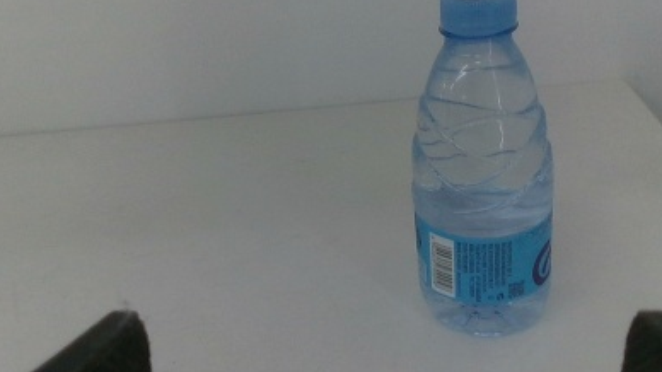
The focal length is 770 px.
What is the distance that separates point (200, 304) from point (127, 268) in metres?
0.063

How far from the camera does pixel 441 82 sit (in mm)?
336

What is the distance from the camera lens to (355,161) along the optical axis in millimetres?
558

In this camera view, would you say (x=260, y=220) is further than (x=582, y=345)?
Yes

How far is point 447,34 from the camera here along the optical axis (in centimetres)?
32.4

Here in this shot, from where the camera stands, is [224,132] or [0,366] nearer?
[0,366]

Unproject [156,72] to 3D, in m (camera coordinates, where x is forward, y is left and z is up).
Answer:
(0.643, 0.145, 0.094)

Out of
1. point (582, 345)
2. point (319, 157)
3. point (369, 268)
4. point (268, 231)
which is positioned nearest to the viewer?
point (582, 345)

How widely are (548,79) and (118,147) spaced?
35.5cm

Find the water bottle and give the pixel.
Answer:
(483, 164)

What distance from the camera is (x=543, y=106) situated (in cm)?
61.1

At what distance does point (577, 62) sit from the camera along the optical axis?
0.630m

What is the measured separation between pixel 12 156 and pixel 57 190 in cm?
8.5

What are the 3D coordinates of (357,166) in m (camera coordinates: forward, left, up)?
(0.552, -0.019, 0.014)

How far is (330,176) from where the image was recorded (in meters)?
0.543

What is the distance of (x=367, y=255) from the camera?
1.488 ft

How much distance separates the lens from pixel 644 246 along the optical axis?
1.430ft

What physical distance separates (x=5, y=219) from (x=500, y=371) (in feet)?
1.134
